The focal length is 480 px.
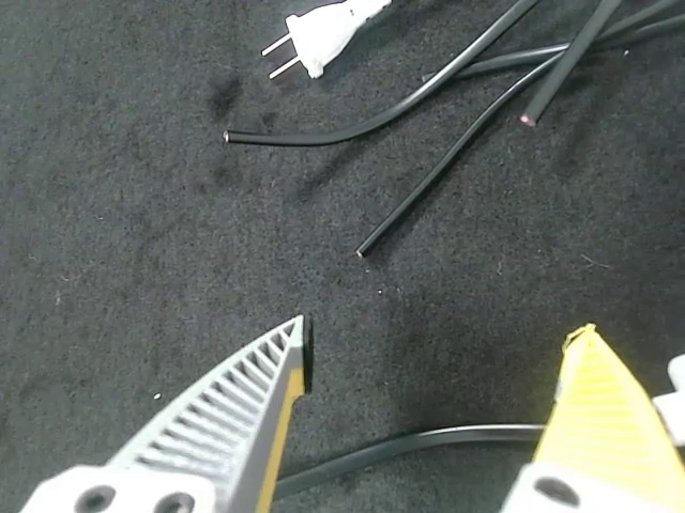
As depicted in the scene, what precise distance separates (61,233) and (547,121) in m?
0.26

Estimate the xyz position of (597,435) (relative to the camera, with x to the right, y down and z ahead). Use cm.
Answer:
(4.8, 3.3, 9.2)

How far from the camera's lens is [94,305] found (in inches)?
9.95

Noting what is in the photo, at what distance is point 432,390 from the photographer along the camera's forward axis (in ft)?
0.60

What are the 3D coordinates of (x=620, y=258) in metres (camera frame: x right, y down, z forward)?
(0.096, 0.000, 0.168)

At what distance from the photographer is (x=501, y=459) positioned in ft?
0.55

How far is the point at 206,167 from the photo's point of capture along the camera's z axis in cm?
25.1

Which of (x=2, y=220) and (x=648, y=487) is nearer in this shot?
(x=648, y=487)

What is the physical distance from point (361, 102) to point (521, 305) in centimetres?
11.9

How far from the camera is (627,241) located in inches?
6.62

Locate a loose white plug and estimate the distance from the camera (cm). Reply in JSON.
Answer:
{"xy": [322, 36], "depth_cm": 23.3}

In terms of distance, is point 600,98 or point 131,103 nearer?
point 600,98

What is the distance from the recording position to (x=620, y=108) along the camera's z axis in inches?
7.27

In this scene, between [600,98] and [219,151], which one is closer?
[600,98]

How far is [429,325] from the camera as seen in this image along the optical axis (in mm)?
191

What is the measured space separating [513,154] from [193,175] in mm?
157

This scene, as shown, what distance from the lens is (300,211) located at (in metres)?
0.23

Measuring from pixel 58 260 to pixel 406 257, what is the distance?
200 mm
